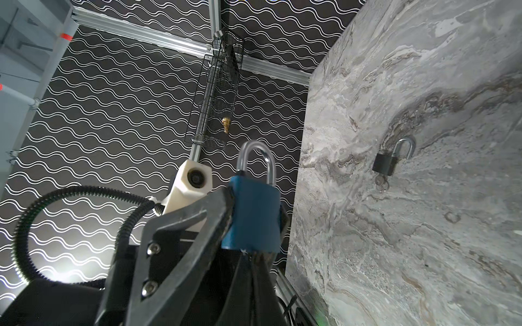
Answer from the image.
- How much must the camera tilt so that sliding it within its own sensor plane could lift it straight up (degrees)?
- 9°.
